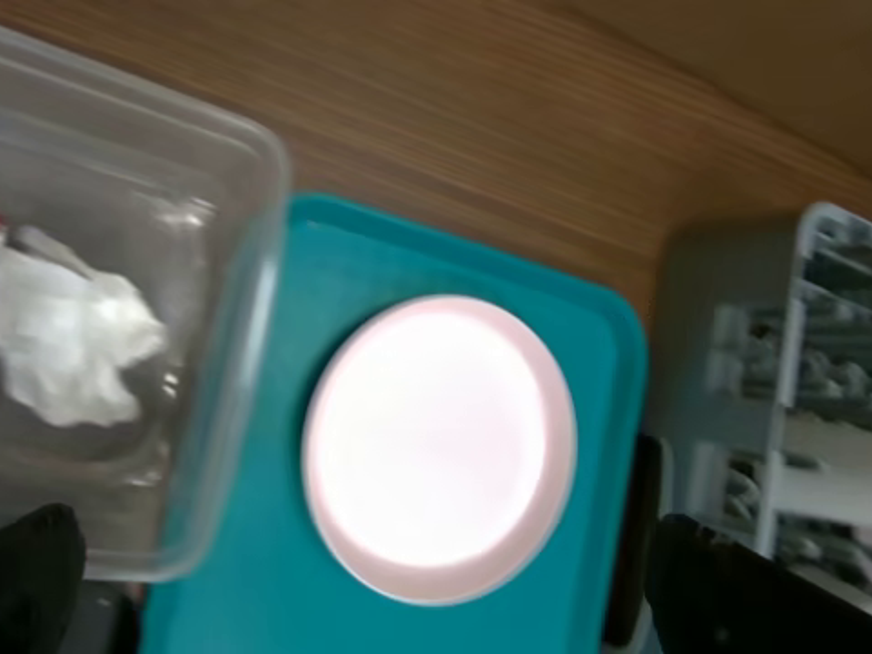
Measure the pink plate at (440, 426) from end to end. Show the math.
Real size ~ 19.0 cm
Edges: (438, 297), (438, 604)
Apparent size = 604 - 297 = 307 px
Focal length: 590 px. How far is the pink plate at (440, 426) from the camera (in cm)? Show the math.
Depth = focal length * real size / apparent size = 590 * 19.0 / 307 = 36.5 cm
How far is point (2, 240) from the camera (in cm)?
29.1
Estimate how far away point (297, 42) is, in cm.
35.9
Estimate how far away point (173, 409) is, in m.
0.32
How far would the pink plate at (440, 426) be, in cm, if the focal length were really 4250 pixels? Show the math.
Depth = focal length * real size / apparent size = 4250 * 19.0 / 307 = 263.0 cm
